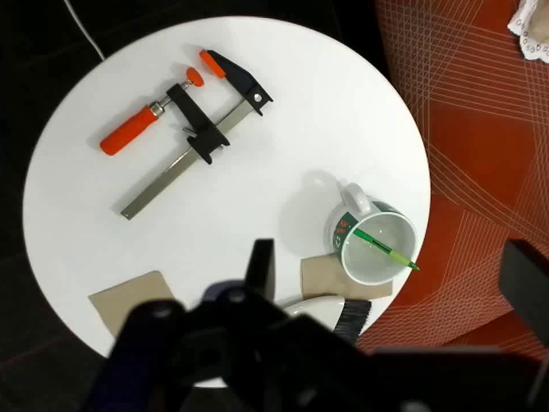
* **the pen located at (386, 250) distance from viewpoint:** 63.2 cm.
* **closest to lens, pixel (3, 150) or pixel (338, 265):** Pixel (338, 265).
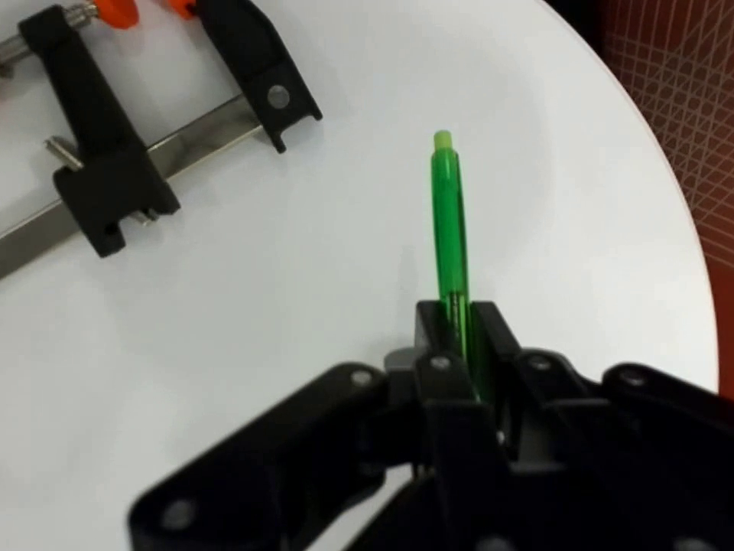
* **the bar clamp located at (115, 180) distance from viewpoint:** 23.5 cm.
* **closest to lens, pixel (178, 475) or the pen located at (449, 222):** Pixel (178, 475).
